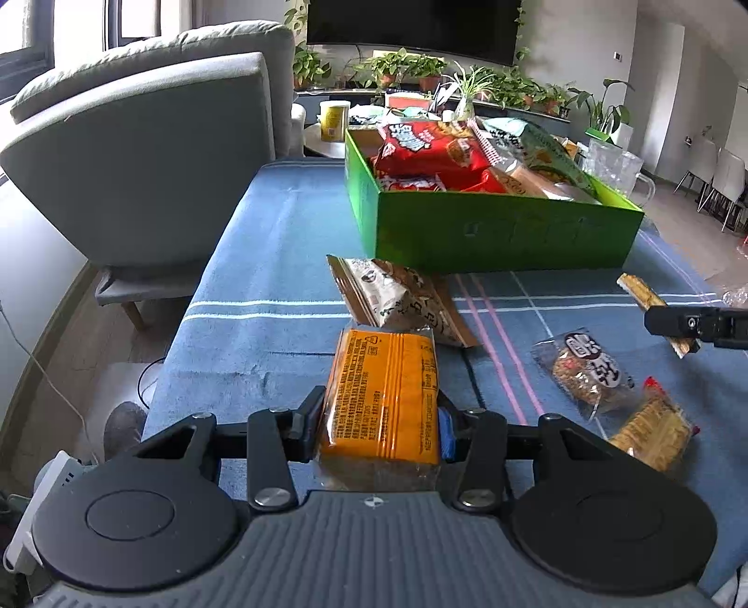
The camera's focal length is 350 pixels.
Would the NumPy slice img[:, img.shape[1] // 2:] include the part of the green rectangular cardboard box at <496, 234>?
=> yes
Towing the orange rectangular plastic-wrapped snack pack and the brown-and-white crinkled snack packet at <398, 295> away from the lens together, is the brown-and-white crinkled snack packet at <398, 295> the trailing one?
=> no
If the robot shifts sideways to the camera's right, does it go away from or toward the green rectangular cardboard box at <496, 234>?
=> toward
